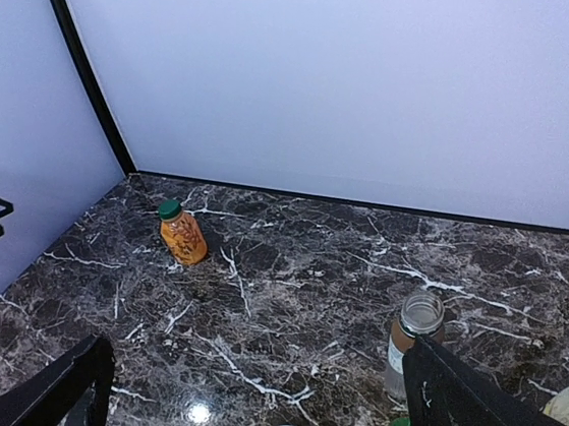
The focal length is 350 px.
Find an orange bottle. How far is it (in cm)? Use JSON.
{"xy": [181, 233], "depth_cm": 56.9}
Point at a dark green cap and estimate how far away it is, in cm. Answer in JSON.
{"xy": [170, 207], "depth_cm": 56.3}
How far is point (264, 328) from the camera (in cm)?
46.9
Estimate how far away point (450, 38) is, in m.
0.414
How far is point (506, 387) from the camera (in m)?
0.294
